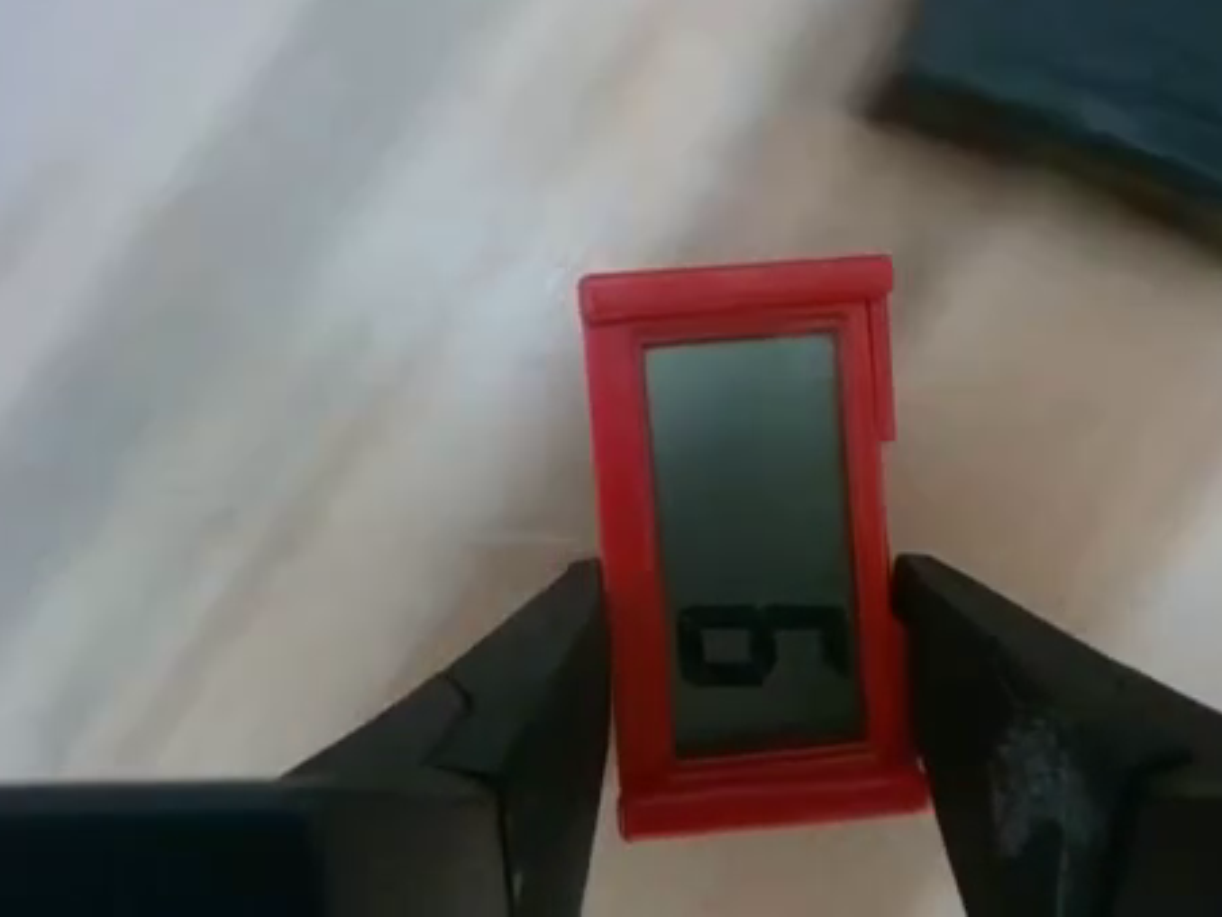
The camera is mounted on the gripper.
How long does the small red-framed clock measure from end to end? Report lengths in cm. 6.1
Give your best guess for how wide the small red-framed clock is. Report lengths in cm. 3.2
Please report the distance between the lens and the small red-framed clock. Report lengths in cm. 9.9
